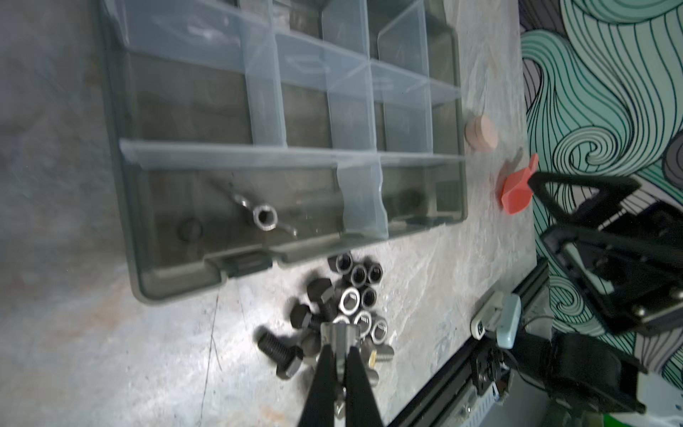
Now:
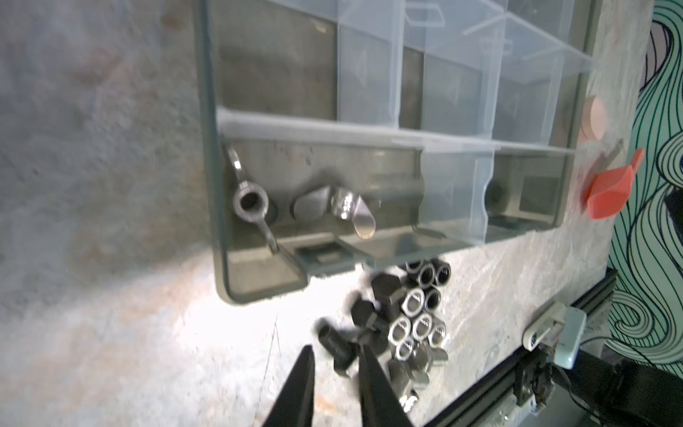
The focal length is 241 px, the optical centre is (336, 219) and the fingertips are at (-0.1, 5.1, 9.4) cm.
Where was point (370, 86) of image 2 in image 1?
[267, 117]
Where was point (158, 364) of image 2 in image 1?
[86, 389]
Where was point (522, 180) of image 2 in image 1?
[434, 186]
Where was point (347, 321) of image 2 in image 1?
[286, 326]
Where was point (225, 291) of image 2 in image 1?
[141, 294]
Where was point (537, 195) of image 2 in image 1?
[446, 196]
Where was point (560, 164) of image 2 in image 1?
[456, 168]
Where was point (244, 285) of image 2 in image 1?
[161, 288]
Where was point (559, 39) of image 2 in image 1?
[424, 76]
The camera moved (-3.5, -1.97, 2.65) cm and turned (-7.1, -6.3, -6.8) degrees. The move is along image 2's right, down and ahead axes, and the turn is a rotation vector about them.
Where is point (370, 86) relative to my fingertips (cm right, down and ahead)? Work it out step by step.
Same point in image 1: (267, 117)
Lens distortion: small
Corrected for the turn = (267, 117) rotated by (7.1, 6.3, 6.8) degrees = (306, 76)
Disparity in x = 306 - 370 = -64 px
Pixels from centre = 306 - 336 = -30 px
Depth = (focal length * move right - pixels from centre * move ahead) / disparity = (241 * (-3.5) - (-30) * 2.65) / (-64) = (-843.5 - (-79.5)) / (-64) = -764 / (-64) = 11.9 cm
Right of the camera ~ 1.7 cm
Down from the camera ~ -6.2 cm
Offset = (right, down, depth) - fingertips = (1.7, -6.2, 11.9) - (-0.1, 5.1, 9.4) = (1.8, -11.3, 2.5) cm
Between the fingers? no
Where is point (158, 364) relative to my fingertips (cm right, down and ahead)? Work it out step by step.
Same point in image 1: (86, 389)
Lens distortion: small
Corrected for the turn = (86, 389) rotated by (7.1, 6.3, 6.8) degrees = (135, 310)
Disparity in y = 310 - 364 = -54 px
Pixels from centre = 310 - 219 = 91 px
Depth = (focal length * move down - pixels from centre * move ahead) / disparity = (241 * (-1.97) - 91 * 2.65) / (-54) = (-474.77 - 241.15) / (-54) = -715.92 / (-54) = 13.3 cm
Right of the camera ~ -9.9 cm
Down from the camera ~ 7.5 cm
Offset = (right, down, depth) - fingertips = (-9.9, 7.5, 13.3) - (-0.1, 5.1, 9.4) = (-9.8, 2.4, 3.9) cm
Between the fingers? no
